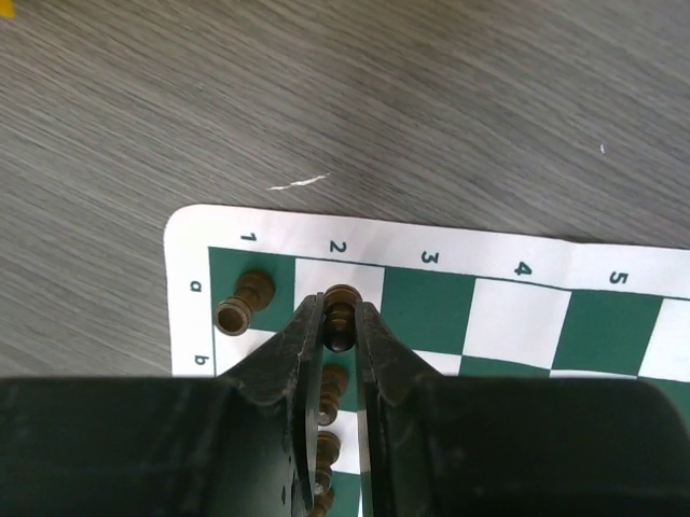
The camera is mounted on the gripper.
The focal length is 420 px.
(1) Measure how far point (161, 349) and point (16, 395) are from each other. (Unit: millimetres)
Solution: 178 millimeters
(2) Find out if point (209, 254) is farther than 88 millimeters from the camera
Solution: yes
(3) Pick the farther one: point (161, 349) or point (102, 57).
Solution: point (161, 349)
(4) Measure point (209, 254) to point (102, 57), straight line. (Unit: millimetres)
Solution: 84 millimeters
